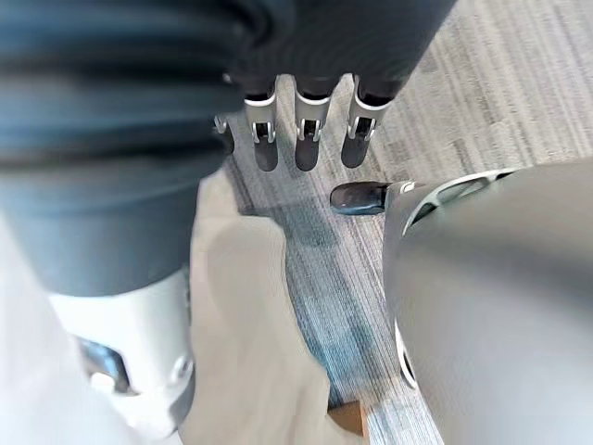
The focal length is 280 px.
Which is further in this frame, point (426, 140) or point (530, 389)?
point (426, 140)

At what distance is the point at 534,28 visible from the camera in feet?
1.76

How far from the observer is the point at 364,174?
0.59 m

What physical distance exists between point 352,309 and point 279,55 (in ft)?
1.96

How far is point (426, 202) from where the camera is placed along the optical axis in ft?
0.53

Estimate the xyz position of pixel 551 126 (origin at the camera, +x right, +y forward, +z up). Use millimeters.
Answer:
(514, 540, 209)

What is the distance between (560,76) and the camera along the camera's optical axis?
533mm

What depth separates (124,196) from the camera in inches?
1.95

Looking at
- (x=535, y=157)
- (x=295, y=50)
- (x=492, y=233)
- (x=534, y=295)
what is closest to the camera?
(x=295, y=50)

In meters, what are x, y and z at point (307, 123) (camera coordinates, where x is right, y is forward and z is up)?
(0.010, 0.161, 0.063)

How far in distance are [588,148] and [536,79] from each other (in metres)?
0.17

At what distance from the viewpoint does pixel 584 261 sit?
0.08 m

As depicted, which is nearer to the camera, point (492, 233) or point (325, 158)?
point (492, 233)

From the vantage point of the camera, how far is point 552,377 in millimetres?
74

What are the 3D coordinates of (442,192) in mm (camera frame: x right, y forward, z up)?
(87, 158, 23)

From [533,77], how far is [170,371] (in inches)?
30.38

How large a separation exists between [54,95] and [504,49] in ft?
2.51

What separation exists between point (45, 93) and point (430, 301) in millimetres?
134

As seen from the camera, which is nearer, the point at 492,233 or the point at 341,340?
the point at 492,233

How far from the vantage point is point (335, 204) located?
58.1 centimetres

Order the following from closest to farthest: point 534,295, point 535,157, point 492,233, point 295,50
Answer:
point 295,50, point 534,295, point 492,233, point 535,157

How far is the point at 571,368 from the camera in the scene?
0.07 meters

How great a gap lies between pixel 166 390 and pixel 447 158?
63.7 centimetres
